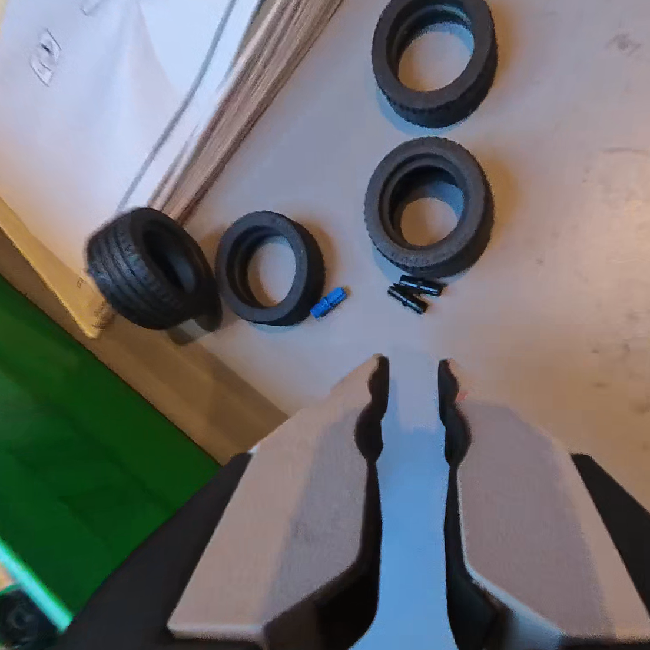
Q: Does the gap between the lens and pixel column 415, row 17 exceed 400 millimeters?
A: no
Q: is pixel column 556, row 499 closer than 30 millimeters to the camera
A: no
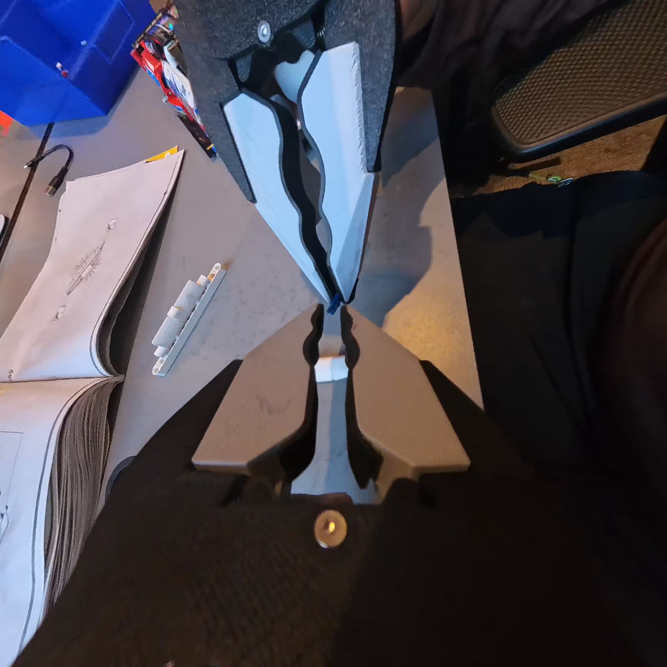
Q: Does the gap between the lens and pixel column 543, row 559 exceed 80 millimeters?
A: no
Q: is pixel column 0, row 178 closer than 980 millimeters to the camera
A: yes
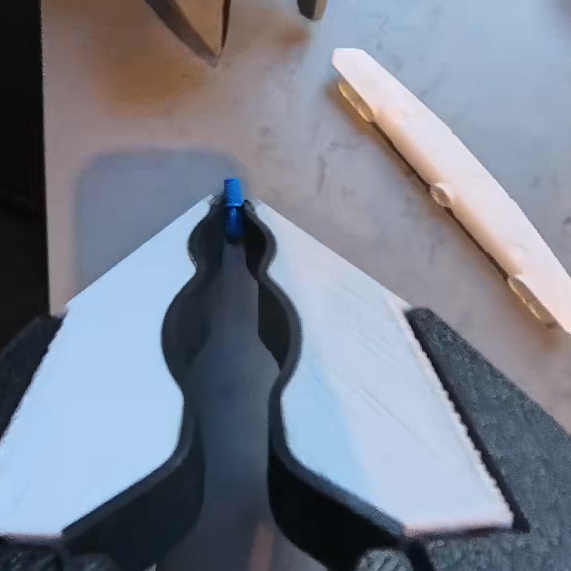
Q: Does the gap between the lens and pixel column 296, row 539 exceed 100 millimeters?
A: no
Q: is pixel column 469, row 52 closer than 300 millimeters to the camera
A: yes
